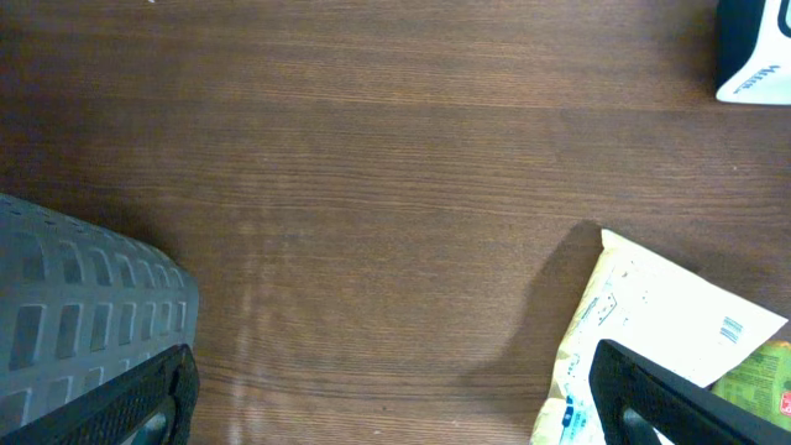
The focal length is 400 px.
[request] Question for the scene: gripper goes 30 cm ahead in its facing direction — is the green packet still beyond it? Return a boolean.
[reply] false
[request] how far should the hand go to the side and up or down to be in front of the green packet
Measure in centimetres. No need to be exact. Just the number. Use signs: + is right and up.
[reply] 26, -16
